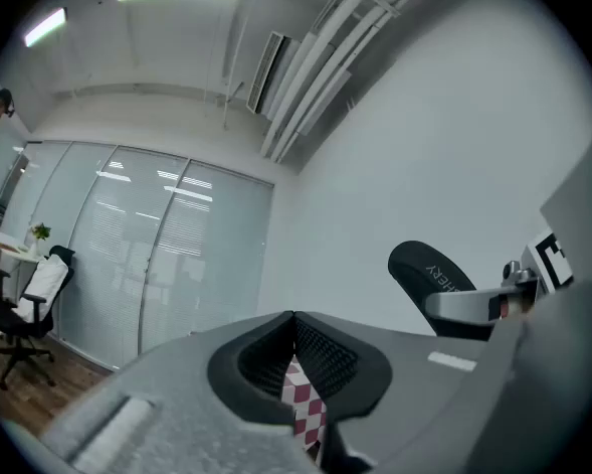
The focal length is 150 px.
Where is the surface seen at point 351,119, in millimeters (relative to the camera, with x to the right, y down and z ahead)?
(499, -1065, 1136)

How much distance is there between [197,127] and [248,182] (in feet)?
3.646

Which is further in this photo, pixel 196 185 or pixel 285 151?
pixel 285 151

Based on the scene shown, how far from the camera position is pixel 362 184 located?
2.919 ft

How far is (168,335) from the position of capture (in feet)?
3.134

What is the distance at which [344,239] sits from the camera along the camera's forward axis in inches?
36.98

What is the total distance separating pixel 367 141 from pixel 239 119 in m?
1.997

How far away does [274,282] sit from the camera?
1.512m

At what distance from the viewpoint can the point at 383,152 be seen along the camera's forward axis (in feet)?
2.496

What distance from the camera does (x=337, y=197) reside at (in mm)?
1103

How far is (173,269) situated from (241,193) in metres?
1.057

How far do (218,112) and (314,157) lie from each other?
5.415 feet

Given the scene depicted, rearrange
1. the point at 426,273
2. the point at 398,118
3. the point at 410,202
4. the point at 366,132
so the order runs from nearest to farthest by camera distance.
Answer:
the point at 426,273 → the point at 410,202 → the point at 398,118 → the point at 366,132

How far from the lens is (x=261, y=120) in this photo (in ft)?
6.800

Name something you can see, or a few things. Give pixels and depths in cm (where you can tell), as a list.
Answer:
- pouch [429,276]: 14.7 cm
- checked cloth [303,407]

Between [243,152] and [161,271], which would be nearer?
[161,271]

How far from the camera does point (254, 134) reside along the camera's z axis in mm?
1928

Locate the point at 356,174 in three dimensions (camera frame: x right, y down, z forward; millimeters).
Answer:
(410, -426, 957)
